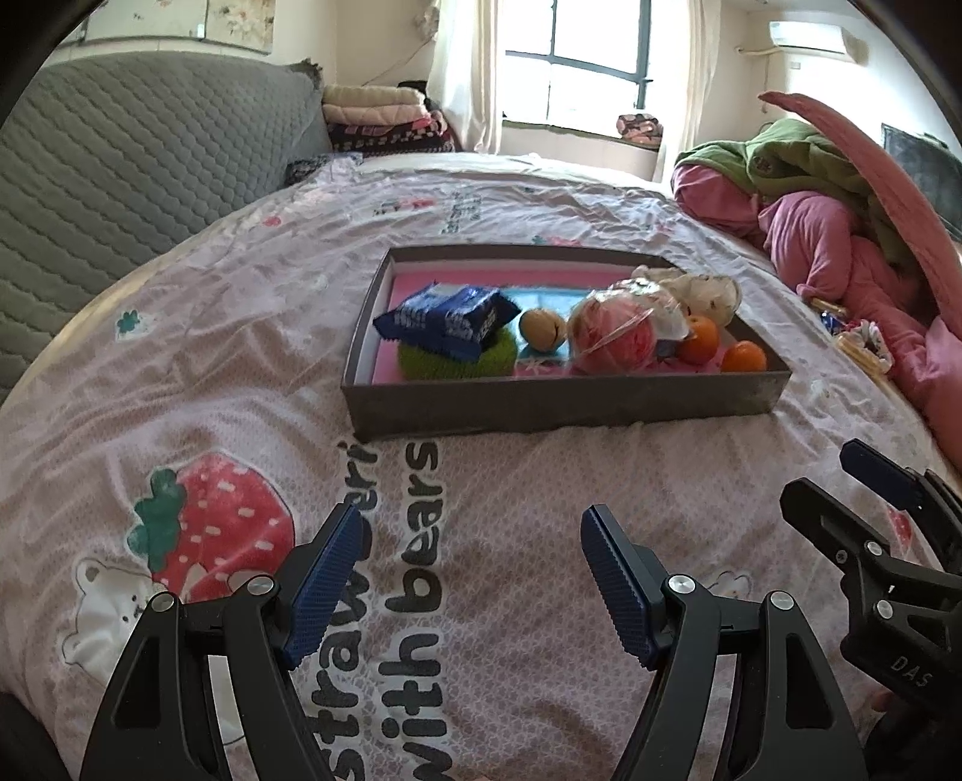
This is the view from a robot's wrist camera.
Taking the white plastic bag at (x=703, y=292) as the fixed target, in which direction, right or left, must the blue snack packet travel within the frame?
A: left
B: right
B
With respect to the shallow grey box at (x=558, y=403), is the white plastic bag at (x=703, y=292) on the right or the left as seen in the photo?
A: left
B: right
B
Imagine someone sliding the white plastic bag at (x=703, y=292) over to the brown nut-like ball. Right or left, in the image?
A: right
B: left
B
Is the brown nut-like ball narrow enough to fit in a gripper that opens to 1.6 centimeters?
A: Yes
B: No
B
